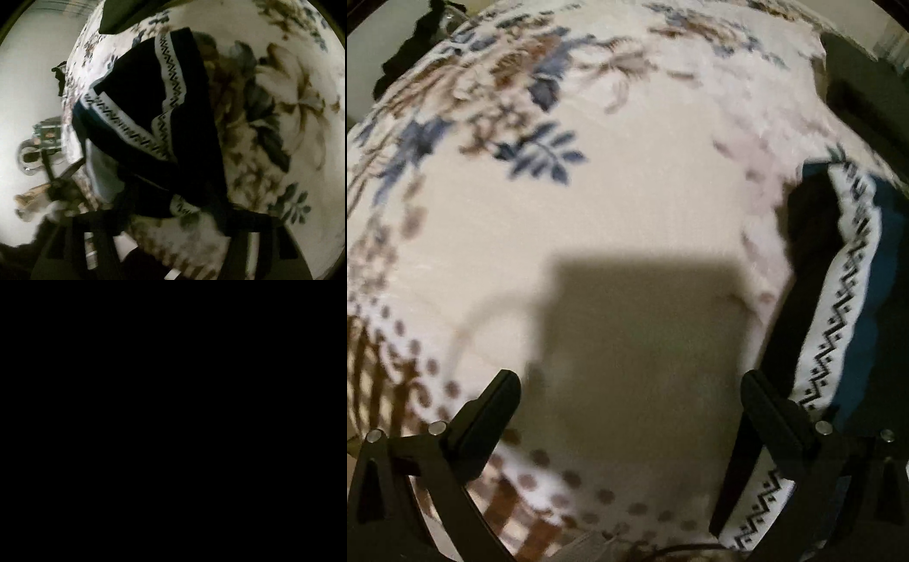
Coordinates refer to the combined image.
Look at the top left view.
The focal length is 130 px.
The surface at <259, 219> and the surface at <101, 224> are 9.9 cm apart.
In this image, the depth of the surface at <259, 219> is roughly 6.2 cm.
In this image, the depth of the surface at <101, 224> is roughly 6.2 cm.
